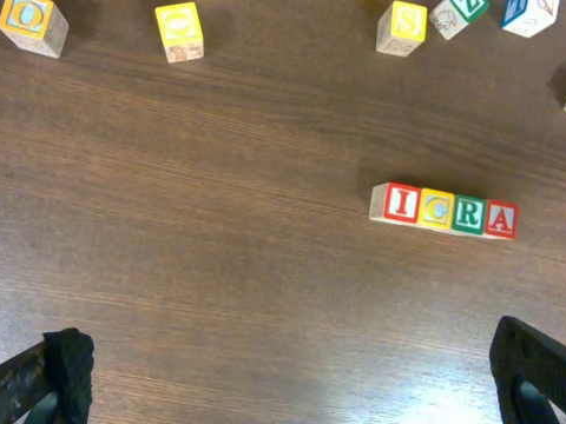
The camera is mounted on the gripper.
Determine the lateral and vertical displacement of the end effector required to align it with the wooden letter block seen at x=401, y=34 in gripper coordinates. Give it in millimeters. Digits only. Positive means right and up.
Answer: [102, 66]
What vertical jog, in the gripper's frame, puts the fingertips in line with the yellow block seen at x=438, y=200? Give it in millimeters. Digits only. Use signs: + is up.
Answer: -58
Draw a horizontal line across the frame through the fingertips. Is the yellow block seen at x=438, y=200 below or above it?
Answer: above
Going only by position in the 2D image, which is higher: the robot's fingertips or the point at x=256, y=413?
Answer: the robot's fingertips
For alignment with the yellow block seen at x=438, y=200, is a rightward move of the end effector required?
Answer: yes
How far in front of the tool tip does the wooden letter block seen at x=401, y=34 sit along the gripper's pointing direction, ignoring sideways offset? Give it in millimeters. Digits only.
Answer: 280
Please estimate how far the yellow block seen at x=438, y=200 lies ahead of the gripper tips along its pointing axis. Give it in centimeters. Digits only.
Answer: 21.8
